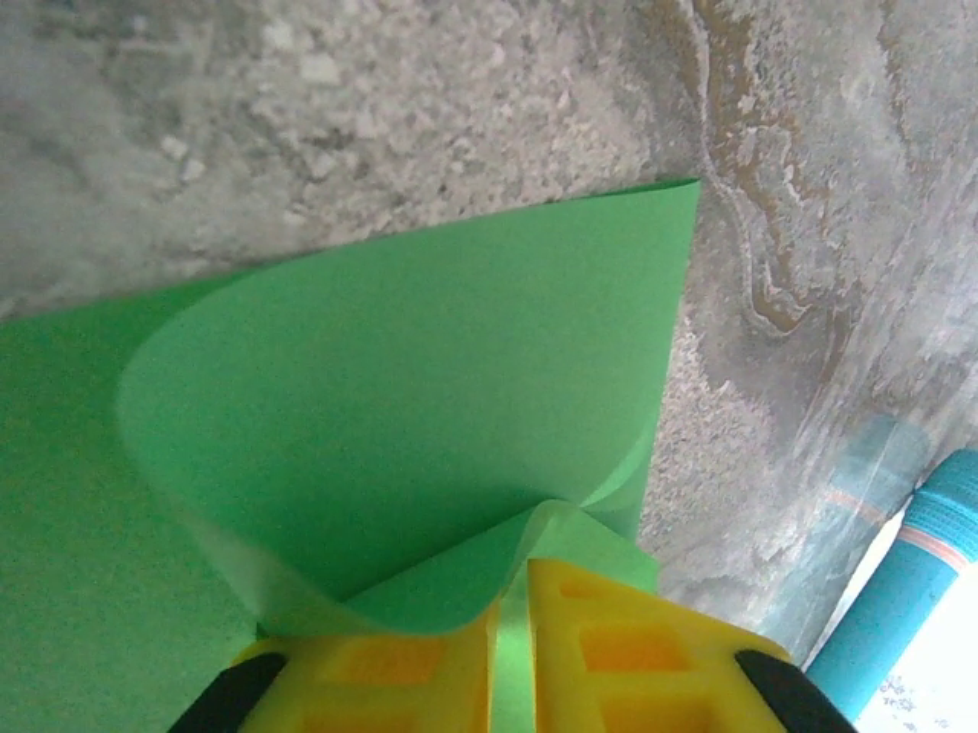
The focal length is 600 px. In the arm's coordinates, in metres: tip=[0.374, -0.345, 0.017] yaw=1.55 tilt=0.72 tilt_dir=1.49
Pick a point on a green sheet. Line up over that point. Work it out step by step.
Green sheet: at (375, 423)
Going straight down, the gripper lands at: (496, 585)
Error right in the image ≈ -0.018 m
Error up in the image ≈ 0.039 m
Image right, in the arm's axes = (cos(yaw), sin(yaw)) = (cos(1.55), sin(1.55)) = (0.021, 1.000)
Image up, in the arm's axes = (-sin(yaw), cos(yaw)) = (-1.000, 0.021)
Move = error right · image right + error up · image up = -0.018 · (0.021, 1.000) + 0.039 · (-1.000, 0.021) = (-0.039, -0.017) m
Target = tip + move = (0.374, -0.345) + (-0.039, -0.017) = (0.335, -0.362) m
Distance to move = √((-0.039)² + (-0.017)²) = 0.043 m
Lined up already (within 0.02 m)? 0.043 ≥ 0.02, so no
